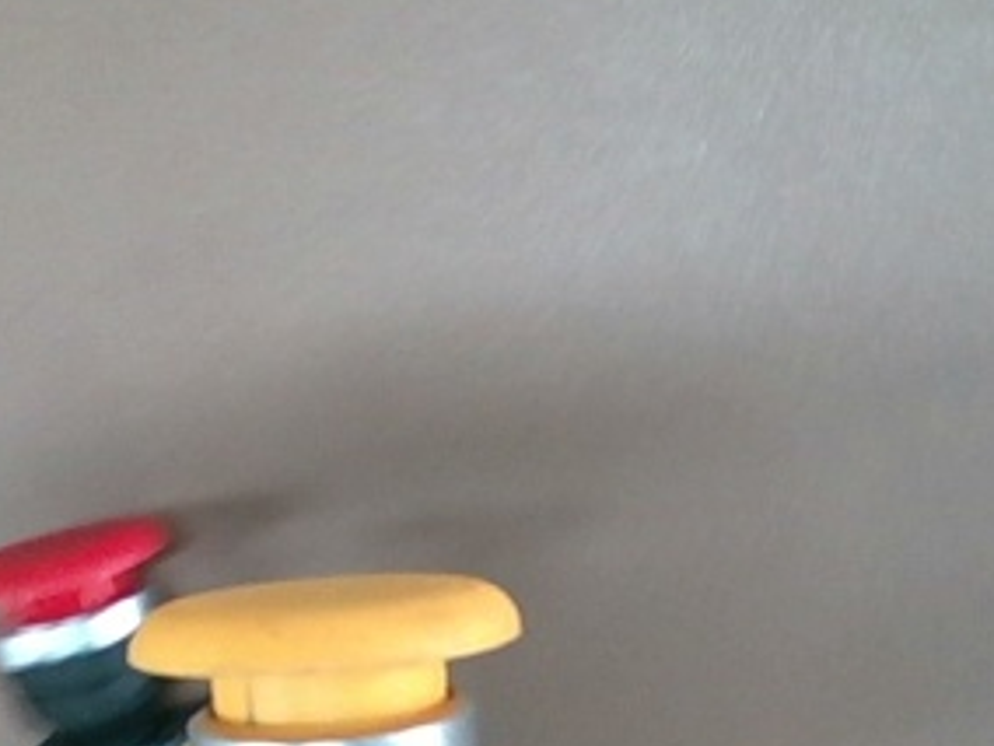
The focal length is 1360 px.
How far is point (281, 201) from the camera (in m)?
0.247
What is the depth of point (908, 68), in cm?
23.2
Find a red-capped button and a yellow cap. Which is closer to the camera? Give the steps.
Red-capped button: pixel (71, 572), depth: about 23.6 cm
Yellow cap: pixel (327, 656), depth: about 13.2 cm
Comparison: 13.2 < 23.6
Closer to the camera: yellow cap
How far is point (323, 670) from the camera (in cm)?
13.3
